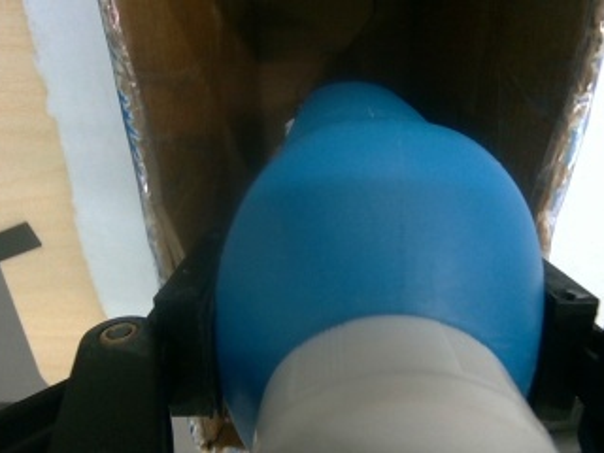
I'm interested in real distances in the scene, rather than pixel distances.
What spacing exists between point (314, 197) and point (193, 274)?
0.03m

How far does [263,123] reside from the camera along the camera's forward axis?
0.24 metres

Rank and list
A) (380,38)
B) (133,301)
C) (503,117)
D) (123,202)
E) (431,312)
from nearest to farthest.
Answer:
1. (431,312)
2. (503,117)
3. (380,38)
4. (123,202)
5. (133,301)

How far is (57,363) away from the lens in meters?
0.34

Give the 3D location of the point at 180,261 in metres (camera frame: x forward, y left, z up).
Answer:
(0.104, 0.031, -0.009)

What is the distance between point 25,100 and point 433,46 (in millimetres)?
247

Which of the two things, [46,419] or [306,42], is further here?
[306,42]

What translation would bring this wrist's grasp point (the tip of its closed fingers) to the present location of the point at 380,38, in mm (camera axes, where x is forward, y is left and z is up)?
(118, -32, 113)

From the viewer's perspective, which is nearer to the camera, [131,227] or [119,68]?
[119,68]

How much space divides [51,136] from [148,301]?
0.427ft

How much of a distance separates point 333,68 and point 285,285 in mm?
199

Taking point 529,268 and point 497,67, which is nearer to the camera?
point 529,268

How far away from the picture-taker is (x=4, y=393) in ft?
3.65

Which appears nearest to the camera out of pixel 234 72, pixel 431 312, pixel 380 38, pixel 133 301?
pixel 431 312

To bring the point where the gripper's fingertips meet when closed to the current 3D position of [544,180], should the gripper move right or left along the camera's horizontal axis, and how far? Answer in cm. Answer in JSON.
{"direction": "right", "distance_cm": 4.5}

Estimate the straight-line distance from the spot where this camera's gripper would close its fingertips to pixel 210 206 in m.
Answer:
0.05

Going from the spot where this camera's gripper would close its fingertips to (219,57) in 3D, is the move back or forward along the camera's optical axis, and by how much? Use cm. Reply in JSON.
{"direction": "forward", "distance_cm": 4.0}

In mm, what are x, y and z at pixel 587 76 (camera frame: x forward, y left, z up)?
(84, -60, 32)

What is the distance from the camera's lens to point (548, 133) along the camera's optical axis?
0.308ft

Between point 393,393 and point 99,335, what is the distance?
0.05 meters

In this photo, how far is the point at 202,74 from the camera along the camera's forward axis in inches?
5.24

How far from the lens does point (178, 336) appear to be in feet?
0.24

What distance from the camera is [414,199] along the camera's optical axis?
2.61 inches

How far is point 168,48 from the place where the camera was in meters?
0.11

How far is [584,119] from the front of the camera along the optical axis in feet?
0.29

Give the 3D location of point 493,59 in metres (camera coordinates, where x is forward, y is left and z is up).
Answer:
(0.123, -0.059, 0.051)

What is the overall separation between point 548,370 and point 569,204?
0.778ft
